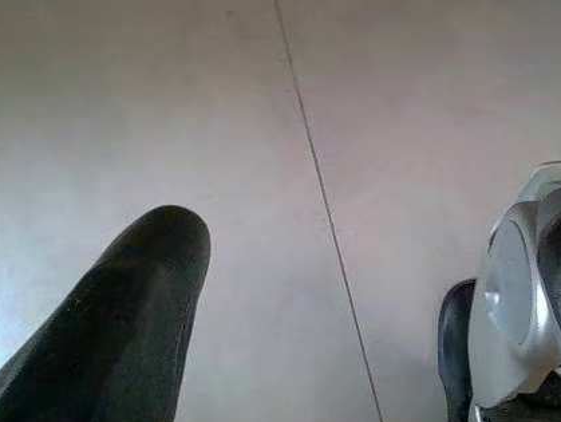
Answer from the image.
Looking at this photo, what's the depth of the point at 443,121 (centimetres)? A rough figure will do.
roughly 56cm
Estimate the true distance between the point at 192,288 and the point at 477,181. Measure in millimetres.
roughly 508mm
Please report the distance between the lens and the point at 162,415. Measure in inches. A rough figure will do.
roughly 3in
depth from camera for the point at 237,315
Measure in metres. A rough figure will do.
roughly 0.59m
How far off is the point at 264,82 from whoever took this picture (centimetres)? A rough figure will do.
roughly 58cm
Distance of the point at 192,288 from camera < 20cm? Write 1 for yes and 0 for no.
1
